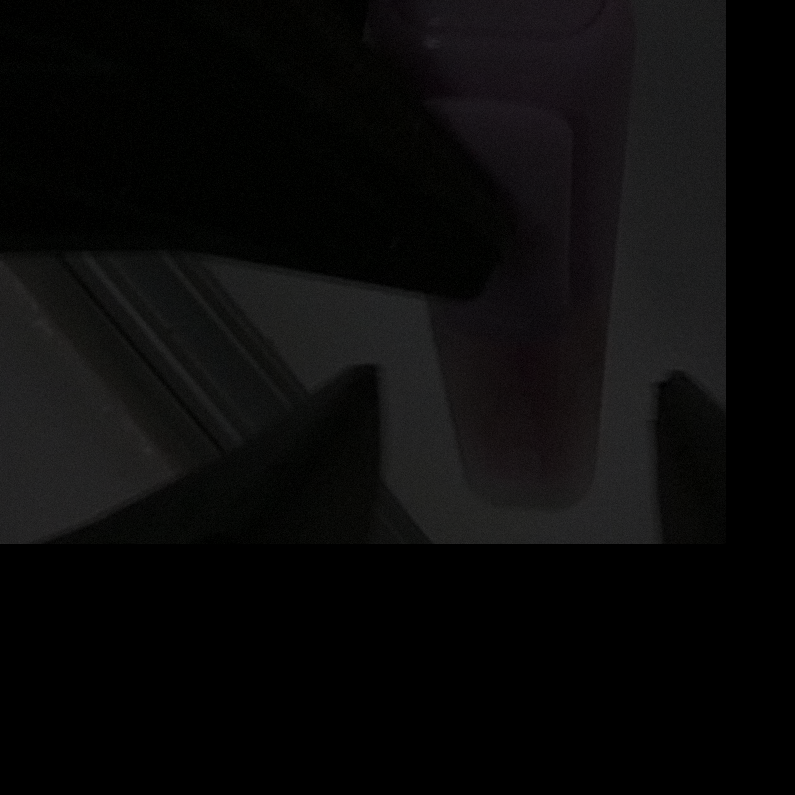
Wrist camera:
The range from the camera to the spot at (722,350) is 27.4 cm.
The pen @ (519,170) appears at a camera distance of 8.8 cm.
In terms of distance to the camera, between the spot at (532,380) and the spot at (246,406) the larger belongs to the spot at (246,406).
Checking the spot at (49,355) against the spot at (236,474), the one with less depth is the spot at (236,474).
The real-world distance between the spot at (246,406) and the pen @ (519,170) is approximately 29.1 cm.
